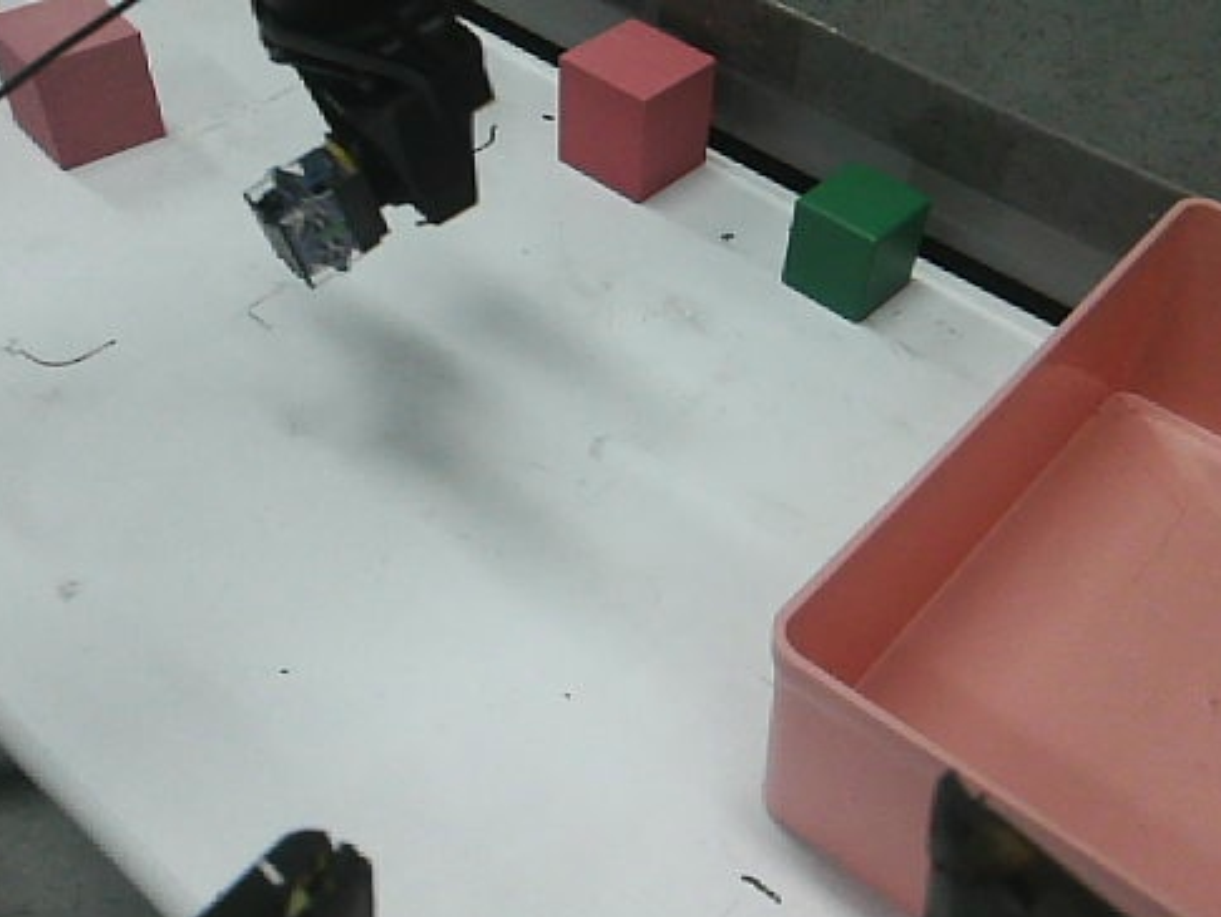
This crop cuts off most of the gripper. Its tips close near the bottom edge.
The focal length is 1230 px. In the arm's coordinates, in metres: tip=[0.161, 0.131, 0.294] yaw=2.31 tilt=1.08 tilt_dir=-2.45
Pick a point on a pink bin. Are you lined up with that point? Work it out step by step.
Pink bin: at (1141, 609)
Where the gripper would land if lowered vertically: below the image
Gap right in the image: about 0.226 m
Gap up in the image: about 0.269 m
Image right, in the arm's axes = (cos(yaw), sin(yaw)) = (cos(2.31), sin(2.31)) = (-0.674, 0.739)
Image up, in the arm's axes = (-sin(yaw), cos(yaw)) = (-0.739, -0.674)
Move = gap right * image right + gap up * image up = 0.226 * (-0.674, 0.739) + 0.269 * (-0.739, -0.674) = (-0.351, -0.014) m
New position = tip + move = (0.161, 0.131) + (-0.351, -0.014) = (-0.190, 0.117) m
Distance to move = sqrt((-0.351)^2 + (-0.014)^2) = 0.351 m
Lined up (within 0.02 m)? 0.351 >= 0.02, so no
